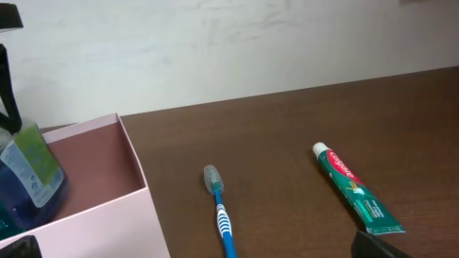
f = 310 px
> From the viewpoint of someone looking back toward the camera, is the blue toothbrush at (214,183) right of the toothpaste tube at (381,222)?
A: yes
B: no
A
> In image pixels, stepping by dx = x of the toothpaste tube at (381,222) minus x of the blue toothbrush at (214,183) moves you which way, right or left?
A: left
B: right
B
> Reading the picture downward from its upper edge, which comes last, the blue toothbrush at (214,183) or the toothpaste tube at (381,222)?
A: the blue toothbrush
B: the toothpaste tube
B
